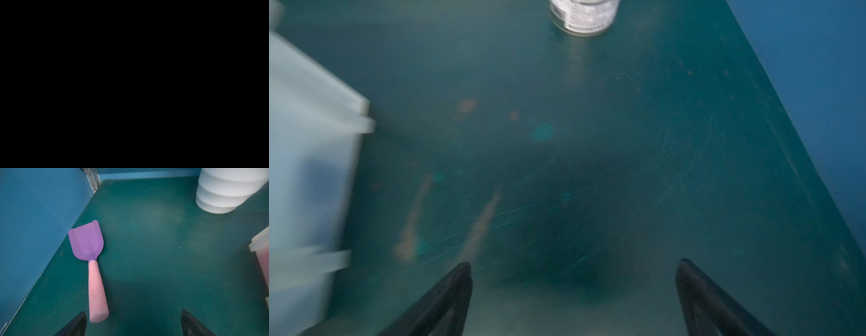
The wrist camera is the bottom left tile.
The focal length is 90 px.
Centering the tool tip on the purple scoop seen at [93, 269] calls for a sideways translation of 6.8cm to the left.
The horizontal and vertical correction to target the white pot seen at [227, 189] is 17.7cm to the right and 11.8cm up.
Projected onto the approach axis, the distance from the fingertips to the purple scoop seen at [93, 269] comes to 8.1cm.
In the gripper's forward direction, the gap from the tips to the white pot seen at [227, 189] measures 14.6cm.
